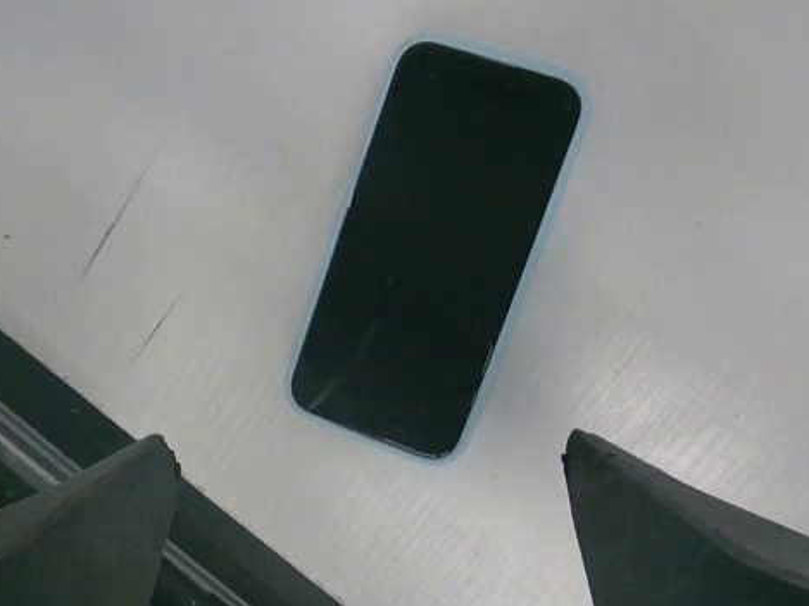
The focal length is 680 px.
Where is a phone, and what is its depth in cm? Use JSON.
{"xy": [471, 138], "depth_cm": 24.5}
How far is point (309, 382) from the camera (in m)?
0.264
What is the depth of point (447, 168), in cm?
24.8
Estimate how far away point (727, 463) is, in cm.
24.7
